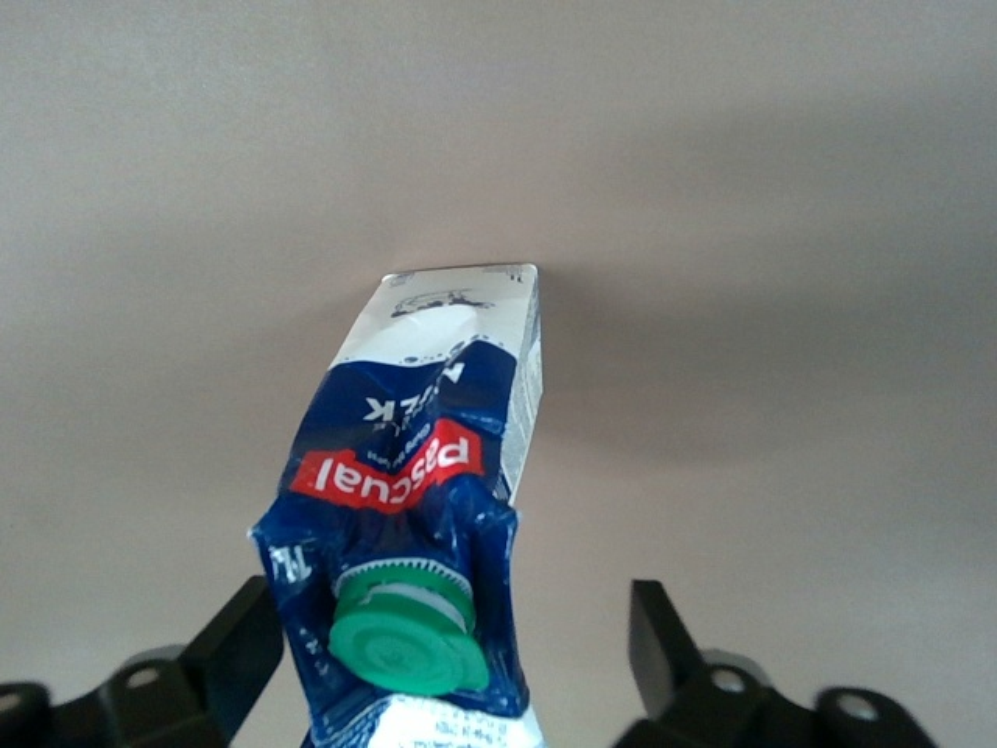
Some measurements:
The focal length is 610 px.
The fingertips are 16.1 cm off the table.
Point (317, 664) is 19.4 cm above the table.
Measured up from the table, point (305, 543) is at 18.4 cm.
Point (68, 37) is 0.0 cm above the table.
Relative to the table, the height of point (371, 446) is 14.7 cm.
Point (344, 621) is 19.5 cm above the table.
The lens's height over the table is 28.0 cm.
